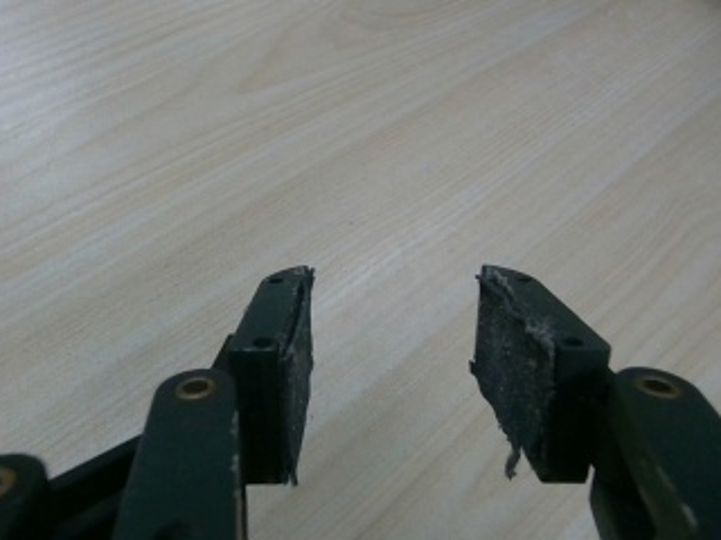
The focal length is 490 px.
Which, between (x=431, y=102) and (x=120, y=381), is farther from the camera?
(x=431, y=102)

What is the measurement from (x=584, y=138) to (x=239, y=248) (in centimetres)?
16.4

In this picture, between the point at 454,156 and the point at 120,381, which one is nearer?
the point at 120,381

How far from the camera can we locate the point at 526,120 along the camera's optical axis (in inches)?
8.85

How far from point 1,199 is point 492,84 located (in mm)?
211

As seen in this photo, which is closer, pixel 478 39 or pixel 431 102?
pixel 431 102

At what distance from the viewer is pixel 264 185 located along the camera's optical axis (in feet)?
0.605

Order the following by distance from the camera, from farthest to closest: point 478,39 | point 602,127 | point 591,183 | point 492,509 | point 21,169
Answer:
1. point 478,39
2. point 602,127
3. point 591,183
4. point 21,169
5. point 492,509

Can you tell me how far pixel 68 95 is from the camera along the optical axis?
0.642 feet

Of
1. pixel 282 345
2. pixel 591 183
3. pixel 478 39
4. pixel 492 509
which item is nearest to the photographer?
pixel 282 345

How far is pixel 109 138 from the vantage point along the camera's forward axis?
0.187 m

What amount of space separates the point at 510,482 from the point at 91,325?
0.435 feet

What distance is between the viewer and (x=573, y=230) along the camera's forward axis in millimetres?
193

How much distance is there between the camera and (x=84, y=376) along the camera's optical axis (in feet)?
0.454

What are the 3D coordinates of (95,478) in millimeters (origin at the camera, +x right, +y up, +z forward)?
(-35, -28, 64)

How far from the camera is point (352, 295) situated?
16.4 centimetres

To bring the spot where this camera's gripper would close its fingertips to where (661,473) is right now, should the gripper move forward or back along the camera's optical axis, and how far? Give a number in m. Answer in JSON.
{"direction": "back", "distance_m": 0.061}

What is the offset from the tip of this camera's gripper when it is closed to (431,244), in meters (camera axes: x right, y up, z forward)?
(0.017, 0.016, 0.068)

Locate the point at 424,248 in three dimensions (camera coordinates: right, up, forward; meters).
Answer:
(0.023, 0.008, 0.179)

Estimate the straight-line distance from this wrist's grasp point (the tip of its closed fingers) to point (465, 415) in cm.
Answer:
5.6

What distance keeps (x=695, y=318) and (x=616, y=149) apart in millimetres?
85

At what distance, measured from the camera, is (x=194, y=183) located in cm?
18.0

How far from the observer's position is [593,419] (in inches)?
2.78

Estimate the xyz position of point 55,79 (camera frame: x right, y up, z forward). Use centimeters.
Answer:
(-12.7, 7.9, 20.0)

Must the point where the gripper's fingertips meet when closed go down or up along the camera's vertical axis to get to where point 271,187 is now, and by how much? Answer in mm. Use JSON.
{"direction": "up", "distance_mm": 38}

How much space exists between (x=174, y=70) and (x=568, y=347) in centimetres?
20.6

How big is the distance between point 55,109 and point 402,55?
15.5 cm
